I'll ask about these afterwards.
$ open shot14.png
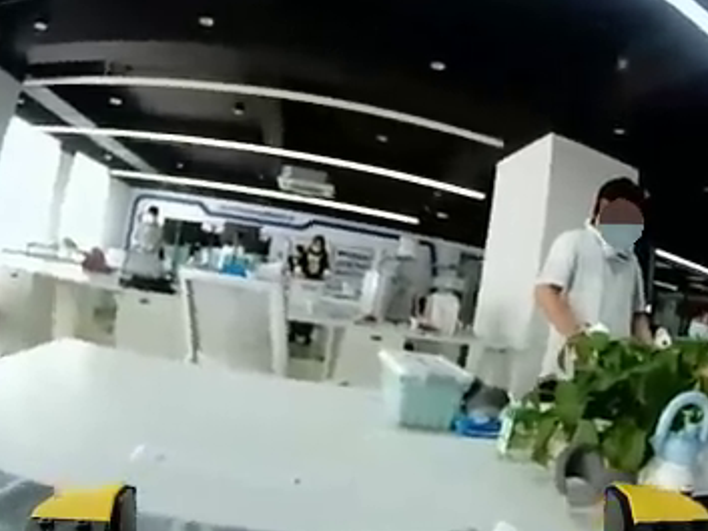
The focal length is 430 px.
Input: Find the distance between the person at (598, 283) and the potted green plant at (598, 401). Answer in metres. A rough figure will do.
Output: approx. 1.0 m
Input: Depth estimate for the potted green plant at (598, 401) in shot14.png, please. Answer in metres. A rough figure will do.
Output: approx. 0.6 m
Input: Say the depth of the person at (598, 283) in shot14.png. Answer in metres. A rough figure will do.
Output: approx. 1.4 m
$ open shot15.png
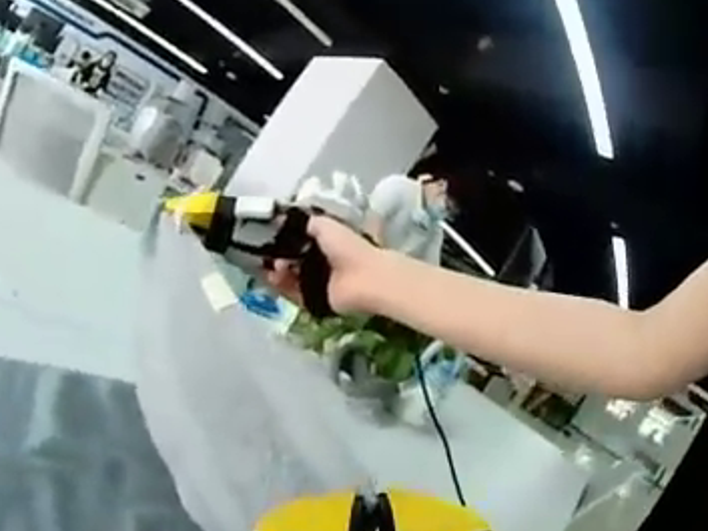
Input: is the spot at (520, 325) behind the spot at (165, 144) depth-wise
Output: no
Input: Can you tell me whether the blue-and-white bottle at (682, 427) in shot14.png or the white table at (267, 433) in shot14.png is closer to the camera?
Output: the blue-and-white bottle
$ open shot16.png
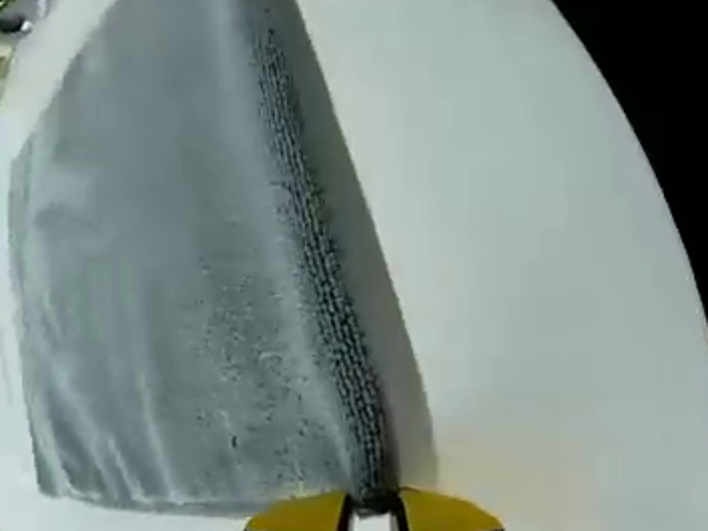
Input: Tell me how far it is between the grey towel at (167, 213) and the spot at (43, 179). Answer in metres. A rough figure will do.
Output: approx. 0.2 m
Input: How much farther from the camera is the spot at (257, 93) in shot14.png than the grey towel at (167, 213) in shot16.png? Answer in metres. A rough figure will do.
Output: 3.6 m
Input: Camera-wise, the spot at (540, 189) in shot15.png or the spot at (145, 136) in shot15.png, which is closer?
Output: the spot at (145, 136) in shot15.png
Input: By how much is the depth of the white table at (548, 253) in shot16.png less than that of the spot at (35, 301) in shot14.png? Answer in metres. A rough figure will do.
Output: 2.4 m
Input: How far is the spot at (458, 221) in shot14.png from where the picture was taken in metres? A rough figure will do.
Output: approx. 6.1 m
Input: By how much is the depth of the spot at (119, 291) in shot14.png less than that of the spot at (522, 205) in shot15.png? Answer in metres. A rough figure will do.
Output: 2.0 m
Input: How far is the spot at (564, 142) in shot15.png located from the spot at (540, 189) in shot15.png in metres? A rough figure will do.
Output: approx. 1.0 m
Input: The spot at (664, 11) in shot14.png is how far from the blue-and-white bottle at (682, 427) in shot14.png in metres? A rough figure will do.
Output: approx. 2.3 m
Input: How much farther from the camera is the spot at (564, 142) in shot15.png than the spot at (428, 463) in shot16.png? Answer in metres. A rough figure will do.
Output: 3.0 m
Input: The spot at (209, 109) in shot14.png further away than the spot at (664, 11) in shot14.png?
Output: yes
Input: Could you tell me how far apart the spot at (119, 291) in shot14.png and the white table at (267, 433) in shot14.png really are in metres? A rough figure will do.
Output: approx. 2.3 m
